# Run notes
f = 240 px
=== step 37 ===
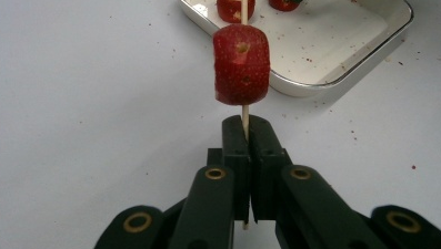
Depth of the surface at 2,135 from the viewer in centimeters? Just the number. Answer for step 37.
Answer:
12.9
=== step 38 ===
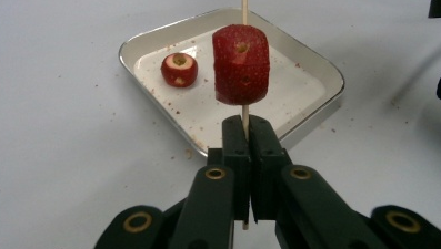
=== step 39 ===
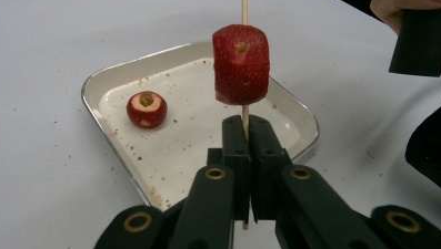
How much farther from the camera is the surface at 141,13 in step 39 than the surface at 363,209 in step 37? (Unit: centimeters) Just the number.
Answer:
17.4
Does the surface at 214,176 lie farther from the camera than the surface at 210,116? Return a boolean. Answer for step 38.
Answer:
False
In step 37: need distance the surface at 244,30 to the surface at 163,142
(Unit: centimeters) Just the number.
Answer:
8.1
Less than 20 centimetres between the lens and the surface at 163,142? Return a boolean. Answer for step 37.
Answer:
True
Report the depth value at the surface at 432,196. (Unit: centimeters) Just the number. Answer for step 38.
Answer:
16.5
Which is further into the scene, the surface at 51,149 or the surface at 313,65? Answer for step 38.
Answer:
surface at 313,65
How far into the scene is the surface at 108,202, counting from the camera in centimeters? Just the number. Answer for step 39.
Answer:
14.9
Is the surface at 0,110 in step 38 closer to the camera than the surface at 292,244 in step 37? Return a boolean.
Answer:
False
